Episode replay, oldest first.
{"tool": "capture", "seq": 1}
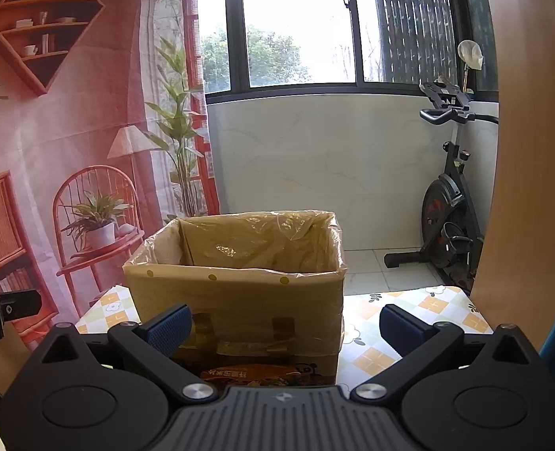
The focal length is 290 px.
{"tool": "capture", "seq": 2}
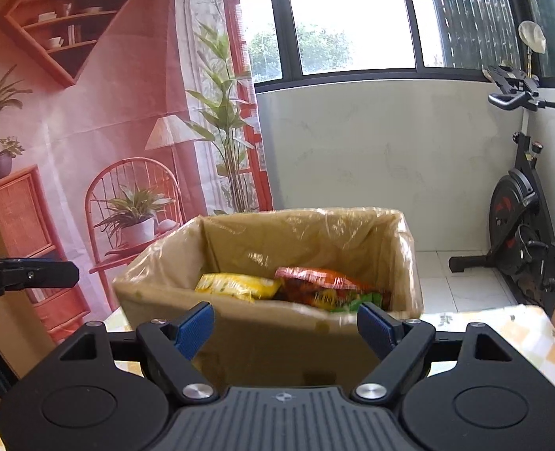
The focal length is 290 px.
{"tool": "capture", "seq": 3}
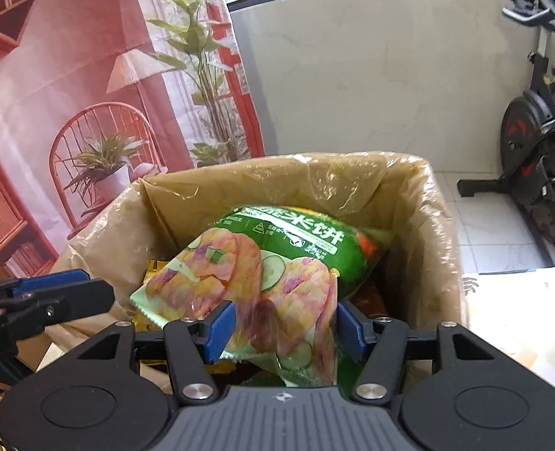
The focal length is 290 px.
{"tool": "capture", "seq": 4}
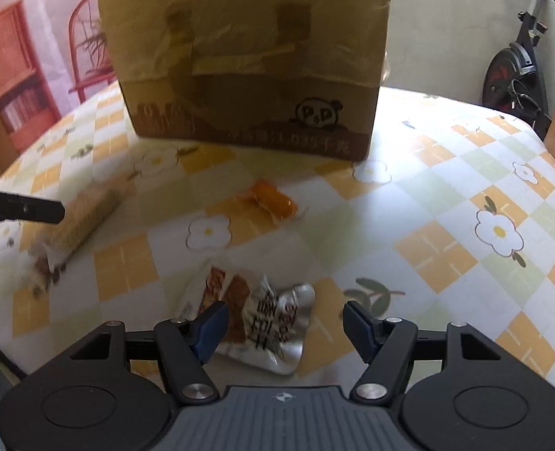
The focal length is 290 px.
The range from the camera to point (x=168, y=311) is 0.19 meters.
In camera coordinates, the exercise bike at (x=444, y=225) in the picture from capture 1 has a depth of 1.27 meters.
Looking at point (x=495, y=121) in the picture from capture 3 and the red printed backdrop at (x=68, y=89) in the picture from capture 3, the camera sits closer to the red printed backdrop at (x=68, y=89) in the picture from capture 3.
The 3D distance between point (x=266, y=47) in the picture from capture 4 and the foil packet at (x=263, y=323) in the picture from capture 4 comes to 0.22 meters.
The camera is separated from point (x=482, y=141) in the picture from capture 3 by 1.21 meters.
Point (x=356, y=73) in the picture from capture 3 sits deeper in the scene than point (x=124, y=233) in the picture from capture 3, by 0.94 meters.
